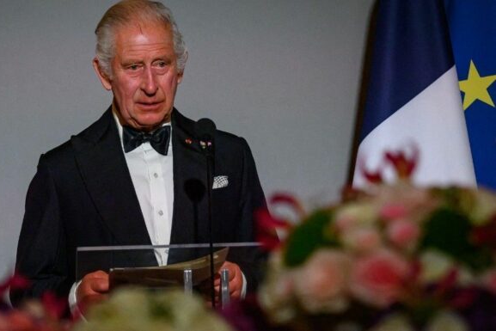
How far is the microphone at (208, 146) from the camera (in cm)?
732.1
